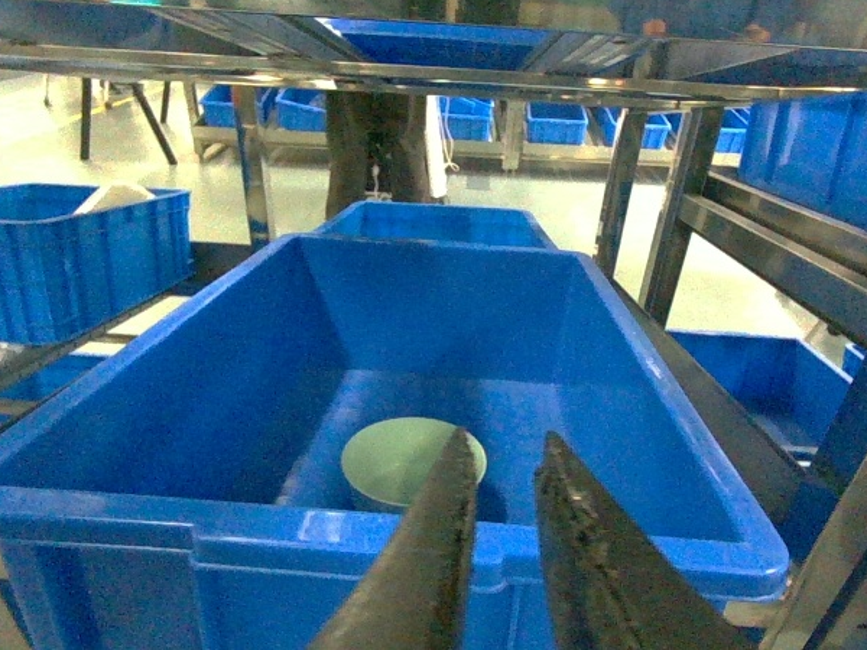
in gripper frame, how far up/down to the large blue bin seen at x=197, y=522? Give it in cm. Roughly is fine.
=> It's 11cm down.
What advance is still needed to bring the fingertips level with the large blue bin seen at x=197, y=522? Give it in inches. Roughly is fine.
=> 3in along the approach axis.
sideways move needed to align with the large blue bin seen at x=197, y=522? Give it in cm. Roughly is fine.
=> 11cm to the left, roughly.
